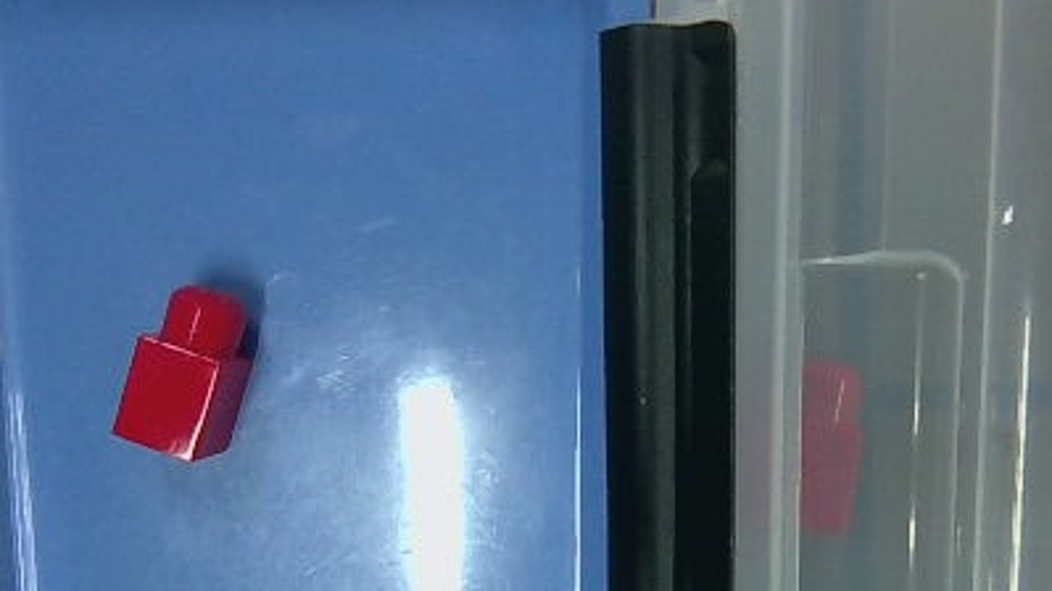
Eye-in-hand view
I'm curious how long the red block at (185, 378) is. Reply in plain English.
The real-world length of the red block at (185, 378) comes to approximately 5.8 centimetres.
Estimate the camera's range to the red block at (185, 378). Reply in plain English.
From the viewpoint of this photo, the red block at (185, 378) is 41.9 centimetres away.
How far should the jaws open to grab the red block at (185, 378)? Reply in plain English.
For the red block at (185, 378), the width is 3.9 centimetres.
